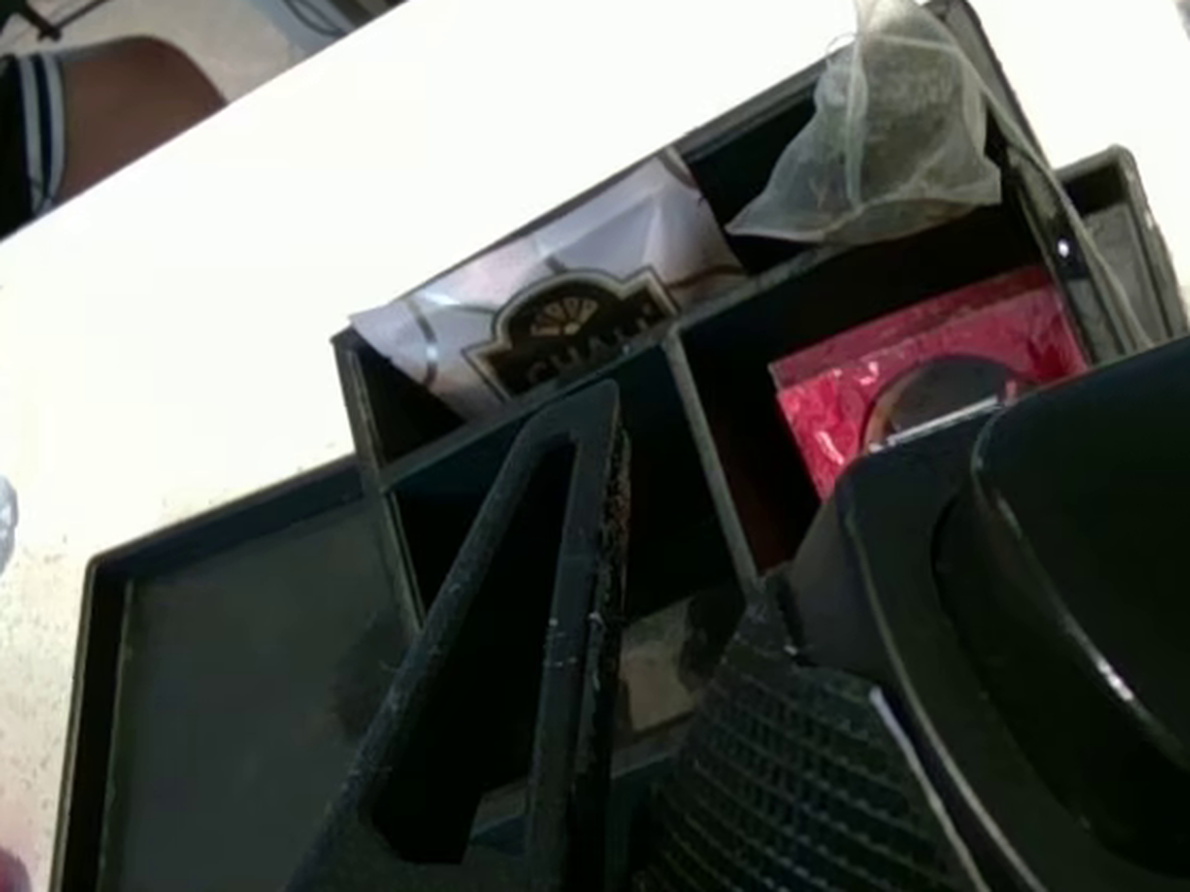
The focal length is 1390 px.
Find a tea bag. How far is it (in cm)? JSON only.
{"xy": [880, 128], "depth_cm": 26.8}
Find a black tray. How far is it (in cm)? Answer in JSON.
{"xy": [188, 790], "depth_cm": 43.0}
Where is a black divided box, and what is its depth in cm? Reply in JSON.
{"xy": [701, 341], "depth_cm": 30.8}
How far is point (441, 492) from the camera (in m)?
0.33
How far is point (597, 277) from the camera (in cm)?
32.0
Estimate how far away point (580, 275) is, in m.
0.32
